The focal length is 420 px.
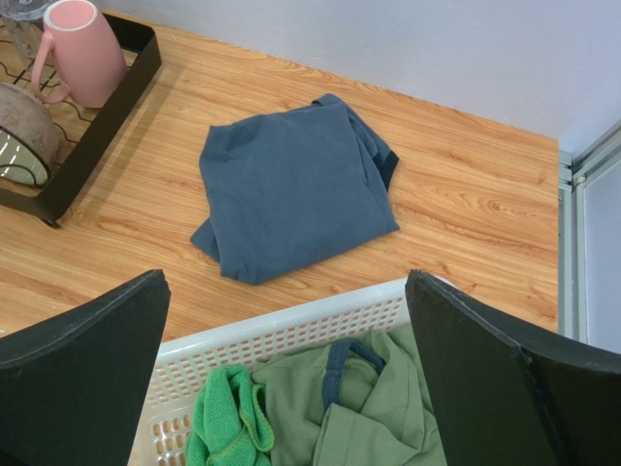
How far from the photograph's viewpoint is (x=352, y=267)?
0.50 meters

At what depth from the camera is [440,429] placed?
122 mm

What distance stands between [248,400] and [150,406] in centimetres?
10.2

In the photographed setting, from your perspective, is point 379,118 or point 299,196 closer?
point 299,196

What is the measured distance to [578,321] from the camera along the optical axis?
0.55 metres

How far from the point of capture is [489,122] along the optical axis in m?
0.63

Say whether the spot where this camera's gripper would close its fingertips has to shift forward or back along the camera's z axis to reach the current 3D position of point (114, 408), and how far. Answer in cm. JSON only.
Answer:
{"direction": "back", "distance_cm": 4.6}

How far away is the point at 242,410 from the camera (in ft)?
1.15

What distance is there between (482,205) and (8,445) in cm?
57.3

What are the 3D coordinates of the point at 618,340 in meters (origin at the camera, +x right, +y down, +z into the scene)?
(0.359, 0.126, 0.502)

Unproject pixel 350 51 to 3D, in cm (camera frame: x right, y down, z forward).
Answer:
(5.7, -26.0, 59.8)

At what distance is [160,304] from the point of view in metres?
0.14

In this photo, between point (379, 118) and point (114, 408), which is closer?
point (114, 408)

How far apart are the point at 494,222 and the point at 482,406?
19.82 inches

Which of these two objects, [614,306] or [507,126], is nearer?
[614,306]

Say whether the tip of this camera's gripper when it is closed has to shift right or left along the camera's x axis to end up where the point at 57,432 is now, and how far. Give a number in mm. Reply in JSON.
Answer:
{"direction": "left", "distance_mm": 41}

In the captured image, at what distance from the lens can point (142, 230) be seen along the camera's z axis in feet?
1.58

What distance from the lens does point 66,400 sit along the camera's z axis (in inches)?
3.17

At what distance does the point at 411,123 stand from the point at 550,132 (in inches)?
8.18

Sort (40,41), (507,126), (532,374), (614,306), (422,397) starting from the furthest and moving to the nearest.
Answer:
(507,126)
(614,306)
(40,41)
(422,397)
(532,374)

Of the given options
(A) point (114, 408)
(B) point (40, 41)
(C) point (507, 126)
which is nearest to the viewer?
(A) point (114, 408)

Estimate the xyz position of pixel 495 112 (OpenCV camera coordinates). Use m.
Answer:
(0.271, -0.177, 0.625)

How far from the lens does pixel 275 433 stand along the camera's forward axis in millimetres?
353

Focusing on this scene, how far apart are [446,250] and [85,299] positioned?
0.42 meters

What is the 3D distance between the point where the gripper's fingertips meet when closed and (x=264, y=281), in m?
0.32

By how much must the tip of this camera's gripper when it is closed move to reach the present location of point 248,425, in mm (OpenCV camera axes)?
(-44, 143, 194)

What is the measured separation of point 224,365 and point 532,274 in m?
0.39
